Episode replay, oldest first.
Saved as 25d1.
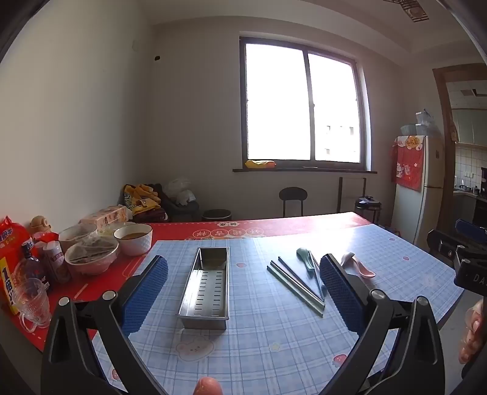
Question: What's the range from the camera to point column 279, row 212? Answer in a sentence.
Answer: By my estimate, point column 279, row 212 is 164 centimeters from the camera.

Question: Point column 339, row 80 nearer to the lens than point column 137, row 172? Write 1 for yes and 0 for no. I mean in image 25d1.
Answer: 0

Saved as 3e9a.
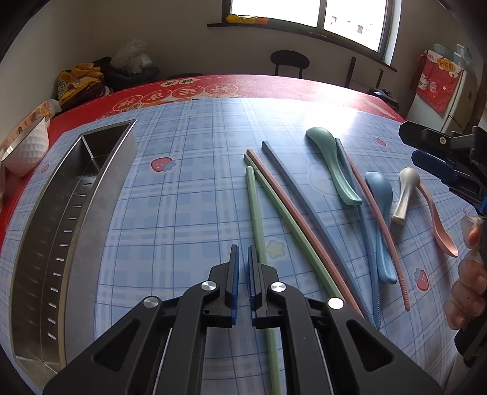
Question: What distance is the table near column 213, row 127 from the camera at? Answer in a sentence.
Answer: From where the picture was taken, the table near column 213, row 127 is about 23 centimeters away.

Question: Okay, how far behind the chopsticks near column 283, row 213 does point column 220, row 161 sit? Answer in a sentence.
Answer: The extra depth of point column 220, row 161 over the chopsticks near column 283, row 213 is 4 centimeters.

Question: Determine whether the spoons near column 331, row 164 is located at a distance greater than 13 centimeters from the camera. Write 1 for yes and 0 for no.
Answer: 1

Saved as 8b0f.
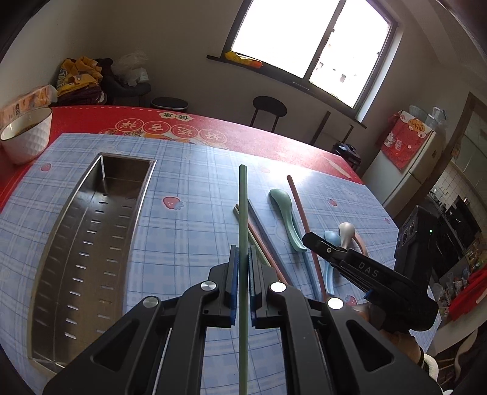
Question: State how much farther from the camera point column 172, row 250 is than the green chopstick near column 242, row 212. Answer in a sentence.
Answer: Point column 172, row 250 is more remote from the camera than the green chopstick near column 242, row 212 by 6 centimeters.

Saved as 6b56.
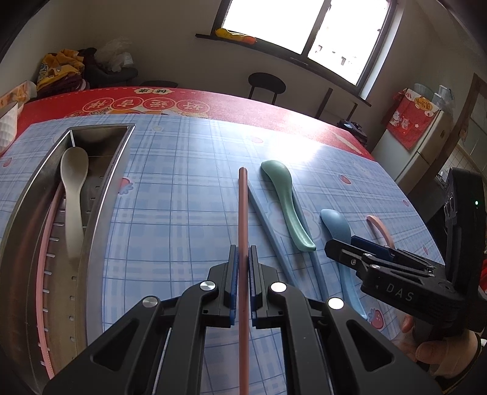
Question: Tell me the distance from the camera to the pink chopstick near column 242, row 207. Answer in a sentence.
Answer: From where the picture was taken, the pink chopstick near column 242, row 207 is about 15 centimeters away.

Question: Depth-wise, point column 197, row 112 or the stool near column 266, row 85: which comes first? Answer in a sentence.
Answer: From the camera's viewpoint, the closer of point column 197, row 112 and the stool near column 266, row 85 is point column 197, row 112.

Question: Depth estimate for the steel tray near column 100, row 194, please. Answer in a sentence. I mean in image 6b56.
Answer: Measured from the camera, the steel tray near column 100, row 194 is 10 centimeters away.

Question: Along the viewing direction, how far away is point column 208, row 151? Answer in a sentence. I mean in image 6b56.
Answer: The camera sees point column 208, row 151 at a depth of 24 centimeters.

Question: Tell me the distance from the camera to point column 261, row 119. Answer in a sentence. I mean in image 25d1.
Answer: In camera coordinates, point column 261, row 119 has a depth of 160 centimeters.

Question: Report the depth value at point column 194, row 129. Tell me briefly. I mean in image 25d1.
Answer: Point column 194, row 129 sits 144 centimeters from the camera.

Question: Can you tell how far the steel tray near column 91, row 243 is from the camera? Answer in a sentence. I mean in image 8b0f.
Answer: The steel tray near column 91, row 243 lies at roughly 16 centimeters from the camera.

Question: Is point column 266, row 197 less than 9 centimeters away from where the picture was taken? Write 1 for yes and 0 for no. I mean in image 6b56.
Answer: 0

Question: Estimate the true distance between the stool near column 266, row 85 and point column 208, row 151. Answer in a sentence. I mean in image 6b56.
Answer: Measured in 3D, the distance from the stool near column 266, row 85 to point column 208, row 151 is 103 centimeters.

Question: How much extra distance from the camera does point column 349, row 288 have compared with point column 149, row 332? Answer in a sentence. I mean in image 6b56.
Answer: The extra depth of point column 349, row 288 over point column 149, row 332 is 10 centimeters.

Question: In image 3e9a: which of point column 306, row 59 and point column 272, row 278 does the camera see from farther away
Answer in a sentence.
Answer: Of point column 306, row 59 and point column 272, row 278, the more distant from the viewpoint is point column 306, row 59.

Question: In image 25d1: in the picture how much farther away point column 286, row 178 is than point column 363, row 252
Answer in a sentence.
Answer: Along the optical axis, point column 286, row 178 is offset behind point column 363, row 252 by 107 centimeters.

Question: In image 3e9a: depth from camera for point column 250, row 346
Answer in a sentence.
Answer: The range from the camera to point column 250, row 346 is 9 centimeters.

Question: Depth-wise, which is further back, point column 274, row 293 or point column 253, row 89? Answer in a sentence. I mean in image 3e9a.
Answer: Of point column 274, row 293 and point column 253, row 89, the more remote from the camera is point column 253, row 89.

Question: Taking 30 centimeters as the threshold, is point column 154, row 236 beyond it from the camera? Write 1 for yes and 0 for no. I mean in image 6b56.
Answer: 0

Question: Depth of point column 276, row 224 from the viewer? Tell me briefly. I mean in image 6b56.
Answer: Point column 276, row 224 sits 19 centimeters from the camera.

